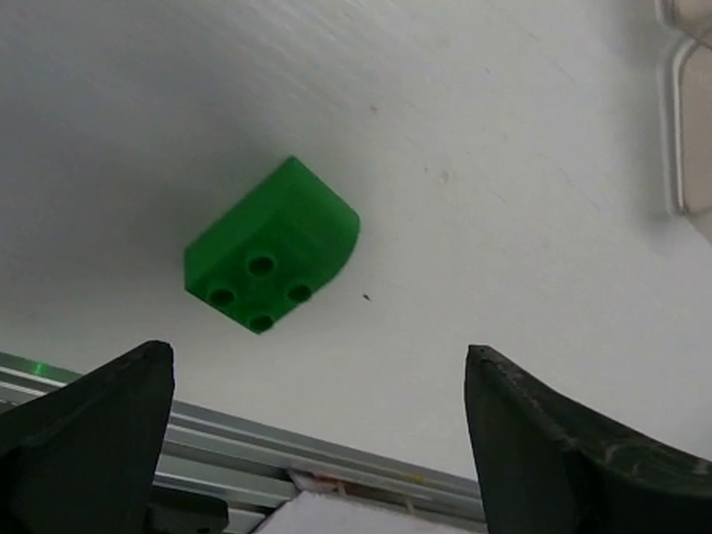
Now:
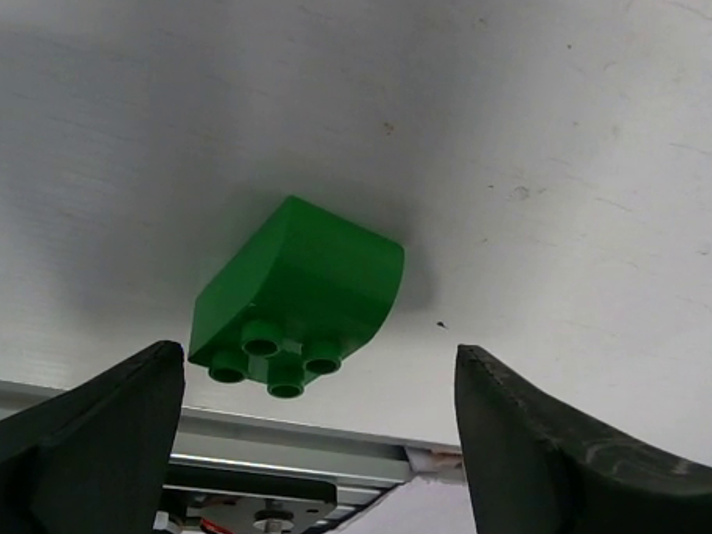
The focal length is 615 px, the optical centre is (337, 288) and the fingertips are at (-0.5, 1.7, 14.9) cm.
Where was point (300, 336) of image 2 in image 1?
[285, 269]
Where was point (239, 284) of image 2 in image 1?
[240, 226]
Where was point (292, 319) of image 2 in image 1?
[281, 254]
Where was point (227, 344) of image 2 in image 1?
[224, 271]
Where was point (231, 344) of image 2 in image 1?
[229, 271]
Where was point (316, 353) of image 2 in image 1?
[297, 280]
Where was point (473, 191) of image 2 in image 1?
[414, 172]
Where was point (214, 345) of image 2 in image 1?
[211, 274]
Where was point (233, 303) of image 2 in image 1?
[235, 239]
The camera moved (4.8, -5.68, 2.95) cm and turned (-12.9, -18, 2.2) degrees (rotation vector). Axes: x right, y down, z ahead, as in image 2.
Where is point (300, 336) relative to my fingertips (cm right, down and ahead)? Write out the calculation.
In image 1: (285, 269)
Lens distortion: small
With the camera's turn undone = (285, 269) rotated by (12.9, 18, -2.2) degrees = (480, 122)
Shift in y = 122 - 336 = -214 px
Pixels from centre = 122 - 288 = -166 px
Depth = (focal length × move down - pixels from centre × move ahead) / shift = (615 × (-5.68) - (-166) × 2.95) / (-214) = (-3493.2 - (-489.7)) / (-214) = -3003.5 / (-214) = 14.0 cm
Right of the camera = (x - centre x) × depth / focal length = (300 - 337) × 14.0 / 615 = -0.8 cm
Down from the camera = (y - centre y) × depth / focal length = (336 - 288) × 14.0 / 615 = 1.1 cm
From the fingertips = (right, down, depth) - fingertips = (-0.8, 1.1, 14.0) - (-0.5, 1.7, 14.9) = (-0.3, -0.6, -0.9) cm
If I closed now, would that point be between the fingertips? maybe
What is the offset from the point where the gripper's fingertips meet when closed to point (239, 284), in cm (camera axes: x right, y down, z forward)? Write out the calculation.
In image 1: (240, 226)
Lens distortion: small
With the camera's turn undone = (240, 226) rotated by (12.9, 18, -2.2) degrees = (430, 80)
Shift in y = 80 - 284 = -204 px
Pixels from centre = 80 - 288 = -208 px
Depth = (focal length × move down - pixels from centre × move ahead) / shift = (615 × (-5.68) - (-208) × 2.95) / (-204) = (-3493.2 - (-613.6)) / (-204) = -2879.6 / (-204) = 14.1 cm
Right of the camera = (x - centre x) × depth / focal length = (239 - 337) × 14.1 / 615 = -2.2 cm
Down from the camera = (y - centre y) × depth / focal length = (284 - 288) × 14.1 / 615 = -0.1 cm
From the fingertips = (right, down, depth) - fingertips = (-2.2, -0.1, 14.1) - (-0.5, 1.7, 14.9) = (-1.7, -1.8, -0.8) cm
If I closed now, would that point be between the fingertips? maybe
